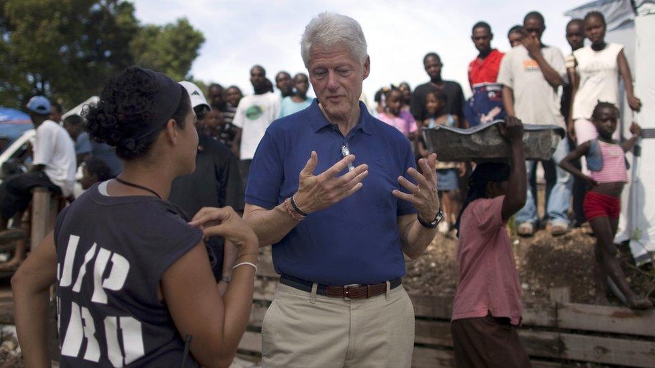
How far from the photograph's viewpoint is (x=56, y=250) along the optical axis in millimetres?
2158

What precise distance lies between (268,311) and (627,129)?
5.58 m

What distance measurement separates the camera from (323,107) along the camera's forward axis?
2980 mm

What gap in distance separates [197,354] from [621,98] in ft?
21.2

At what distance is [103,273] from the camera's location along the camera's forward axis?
188 centimetres

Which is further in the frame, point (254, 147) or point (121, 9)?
point (121, 9)

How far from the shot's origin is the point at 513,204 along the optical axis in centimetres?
381

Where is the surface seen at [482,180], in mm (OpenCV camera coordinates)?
(1040, -22, 4285)

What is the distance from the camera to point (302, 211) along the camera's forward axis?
254cm

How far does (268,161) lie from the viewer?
2854 mm

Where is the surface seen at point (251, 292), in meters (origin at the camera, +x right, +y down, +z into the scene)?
(-0.24, 0.35, 2.04)

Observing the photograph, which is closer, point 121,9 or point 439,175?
point 439,175

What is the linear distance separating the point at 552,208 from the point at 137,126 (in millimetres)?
6067

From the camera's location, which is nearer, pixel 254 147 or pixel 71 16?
pixel 254 147

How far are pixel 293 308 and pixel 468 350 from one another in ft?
5.56

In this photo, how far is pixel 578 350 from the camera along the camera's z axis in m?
4.95

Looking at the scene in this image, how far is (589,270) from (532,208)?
3.69 feet

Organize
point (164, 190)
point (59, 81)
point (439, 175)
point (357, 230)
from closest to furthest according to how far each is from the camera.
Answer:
point (164, 190), point (357, 230), point (439, 175), point (59, 81)

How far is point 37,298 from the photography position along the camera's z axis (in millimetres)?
2217

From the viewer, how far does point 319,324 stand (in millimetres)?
2750

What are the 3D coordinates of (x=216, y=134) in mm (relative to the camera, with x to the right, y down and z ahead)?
(-1575, -704, 9078)

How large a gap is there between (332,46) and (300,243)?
88 cm

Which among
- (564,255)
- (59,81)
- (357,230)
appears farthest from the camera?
(59,81)
